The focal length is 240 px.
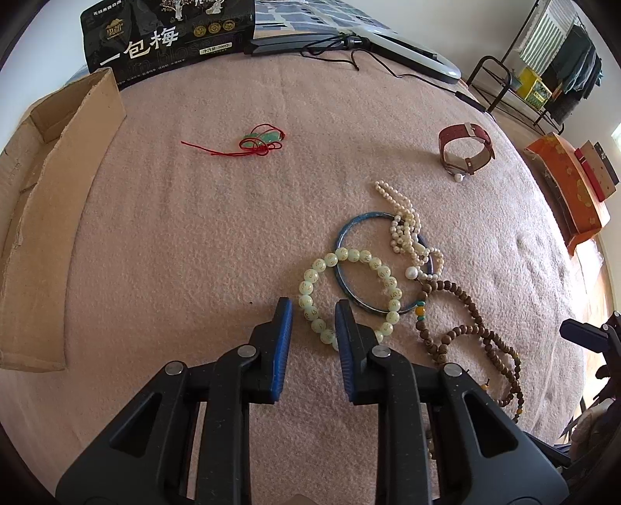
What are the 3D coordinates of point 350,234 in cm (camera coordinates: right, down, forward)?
(2.5, -0.6, 15.1)

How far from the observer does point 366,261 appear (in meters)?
0.140

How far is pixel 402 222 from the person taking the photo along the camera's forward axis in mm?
160

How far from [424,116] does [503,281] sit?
209mm

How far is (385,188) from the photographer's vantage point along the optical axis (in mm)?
172

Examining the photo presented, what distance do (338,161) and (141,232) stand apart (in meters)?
0.152

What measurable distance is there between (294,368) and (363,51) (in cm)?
46.1

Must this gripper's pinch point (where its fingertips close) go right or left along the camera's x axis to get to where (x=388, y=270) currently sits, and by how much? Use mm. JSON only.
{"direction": "right", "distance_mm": 46}

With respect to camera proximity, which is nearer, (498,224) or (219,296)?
(219,296)

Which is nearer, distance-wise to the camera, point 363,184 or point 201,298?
point 201,298

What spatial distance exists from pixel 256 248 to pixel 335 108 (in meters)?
0.163

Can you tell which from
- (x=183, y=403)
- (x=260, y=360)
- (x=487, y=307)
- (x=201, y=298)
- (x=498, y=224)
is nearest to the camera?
(x=183, y=403)

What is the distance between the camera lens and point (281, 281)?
0.131 metres

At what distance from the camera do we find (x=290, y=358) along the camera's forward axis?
11.5 cm

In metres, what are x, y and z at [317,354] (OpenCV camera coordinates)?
(0.003, 0.058, 0.118)

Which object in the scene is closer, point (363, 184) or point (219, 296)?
point (219, 296)

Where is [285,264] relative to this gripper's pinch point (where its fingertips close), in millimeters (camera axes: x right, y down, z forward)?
(-14, -24, 5)

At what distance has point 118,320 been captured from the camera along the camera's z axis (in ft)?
0.337

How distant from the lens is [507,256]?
17.2 cm

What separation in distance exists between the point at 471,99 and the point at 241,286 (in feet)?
1.573

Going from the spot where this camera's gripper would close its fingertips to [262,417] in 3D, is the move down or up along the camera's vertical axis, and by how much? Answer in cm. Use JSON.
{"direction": "down", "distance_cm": 5.5}

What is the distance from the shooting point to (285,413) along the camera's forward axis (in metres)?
0.102

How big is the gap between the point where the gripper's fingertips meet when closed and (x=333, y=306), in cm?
1.3

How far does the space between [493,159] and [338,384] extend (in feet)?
1.044

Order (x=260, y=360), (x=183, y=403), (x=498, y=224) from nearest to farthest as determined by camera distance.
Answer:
1. (x=183, y=403)
2. (x=260, y=360)
3. (x=498, y=224)

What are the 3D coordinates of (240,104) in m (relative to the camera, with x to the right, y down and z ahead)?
(-0.067, -0.132, 0.191)

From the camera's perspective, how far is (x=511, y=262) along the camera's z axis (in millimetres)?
171
